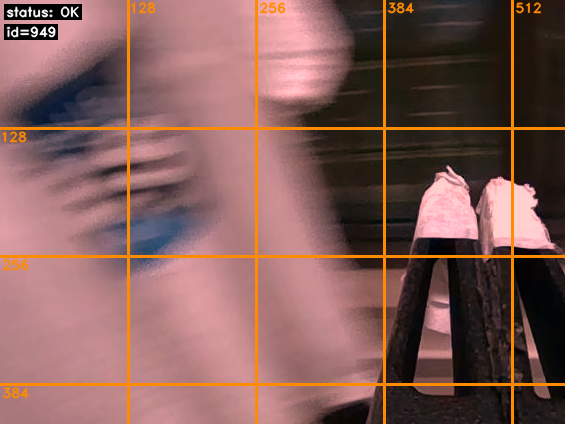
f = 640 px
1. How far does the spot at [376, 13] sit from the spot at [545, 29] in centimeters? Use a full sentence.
Measured in 3D, the distance from the spot at [545, 29] to the spot at [376, 13] is 24.2 centimetres.
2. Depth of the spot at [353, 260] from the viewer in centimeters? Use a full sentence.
The depth of the spot at [353, 260] is 125.2 centimetres.
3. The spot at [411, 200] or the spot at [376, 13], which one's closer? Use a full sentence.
Of the spot at [376, 13] and the spot at [411, 200], nearest the camera position is the spot at [376, 13].
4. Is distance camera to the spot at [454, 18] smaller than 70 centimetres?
No
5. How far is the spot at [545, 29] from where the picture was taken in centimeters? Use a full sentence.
The spot at [545, 29] lies at roughly 85.2 centimetres from the camera.
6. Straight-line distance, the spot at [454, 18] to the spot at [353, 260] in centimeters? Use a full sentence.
The vector from the spot at [454, 18] to the spot at [353, 260] has a length of 53.1 centimetres.
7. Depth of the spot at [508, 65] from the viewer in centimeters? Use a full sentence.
From where the picture was taken, the spot at [508, 65] is about 91.2 centimetres away.
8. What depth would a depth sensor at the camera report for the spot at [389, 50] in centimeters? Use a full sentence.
Judging by eye, the spot at [389, 50] is 95.8 centimetres from the camera.
